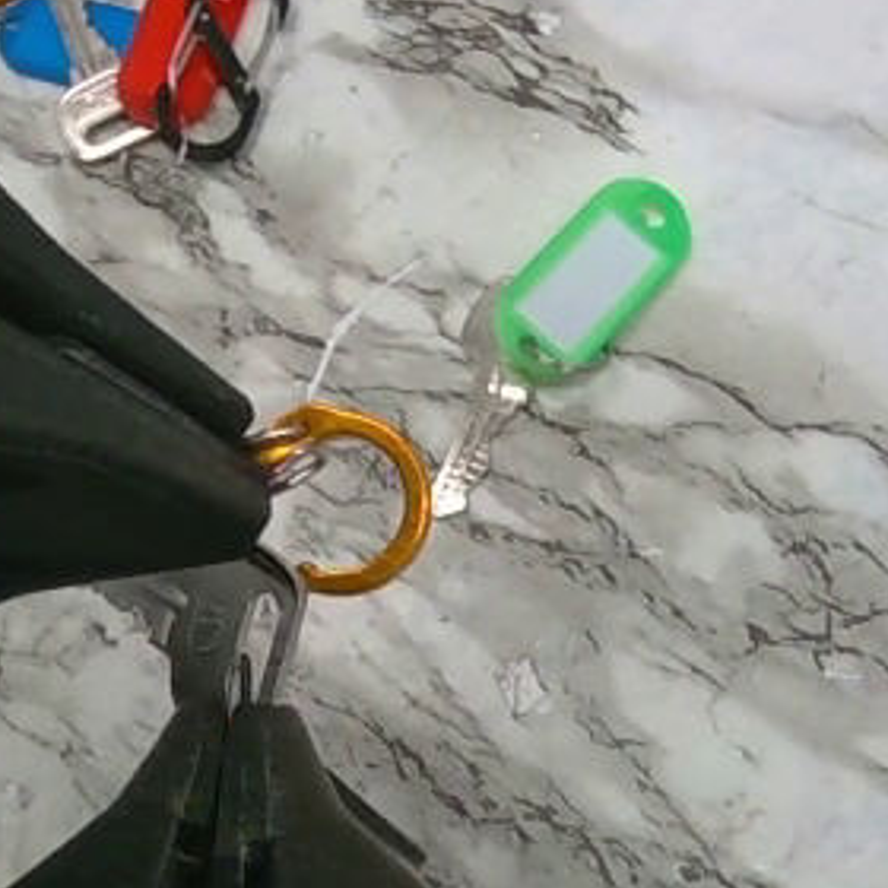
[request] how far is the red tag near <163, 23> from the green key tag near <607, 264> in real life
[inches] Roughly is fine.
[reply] 5
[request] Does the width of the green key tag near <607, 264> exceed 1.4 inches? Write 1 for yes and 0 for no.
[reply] 0
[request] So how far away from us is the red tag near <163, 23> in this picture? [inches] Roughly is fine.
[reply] 11
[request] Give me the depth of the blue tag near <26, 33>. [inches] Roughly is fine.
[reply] 12
